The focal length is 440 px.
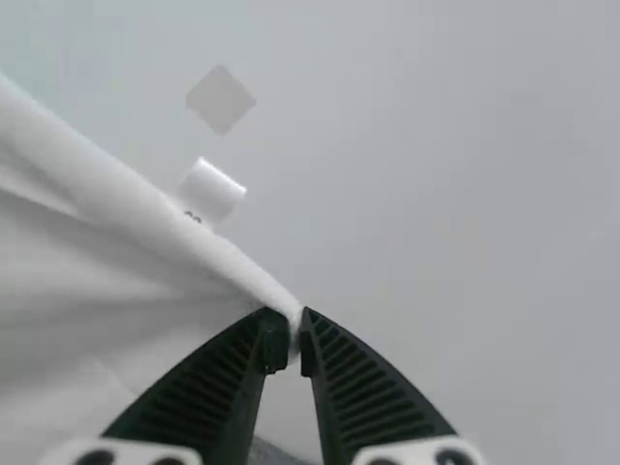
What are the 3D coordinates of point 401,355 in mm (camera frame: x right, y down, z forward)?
(139, 184, 644)

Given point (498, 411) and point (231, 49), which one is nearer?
point (231, 49)

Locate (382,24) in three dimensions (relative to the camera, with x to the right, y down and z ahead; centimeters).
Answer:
(8.6, -23.2, 50.0)

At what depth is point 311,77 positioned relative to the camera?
0.513 metres

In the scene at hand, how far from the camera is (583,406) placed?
680 mm

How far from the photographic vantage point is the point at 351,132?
535 millimetres

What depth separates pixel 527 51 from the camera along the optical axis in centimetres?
51.3

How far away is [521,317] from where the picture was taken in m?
0.626

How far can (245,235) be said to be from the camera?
1.878 feet

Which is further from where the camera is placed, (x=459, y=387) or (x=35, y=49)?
(x=459, y=387)

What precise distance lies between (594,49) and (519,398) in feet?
1.626

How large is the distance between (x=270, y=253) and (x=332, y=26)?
0.934ft

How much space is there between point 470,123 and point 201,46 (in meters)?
0.330

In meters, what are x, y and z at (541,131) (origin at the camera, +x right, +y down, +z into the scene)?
(0.288, -0.120, 0.542)

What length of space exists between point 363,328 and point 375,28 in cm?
39.1

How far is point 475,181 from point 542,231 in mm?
118

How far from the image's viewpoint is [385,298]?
2.005ft

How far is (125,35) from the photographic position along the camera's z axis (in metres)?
0.490

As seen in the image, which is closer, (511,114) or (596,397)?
(511,114)

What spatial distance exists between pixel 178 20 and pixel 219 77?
0.237 ft

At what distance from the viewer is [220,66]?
1.657 ft
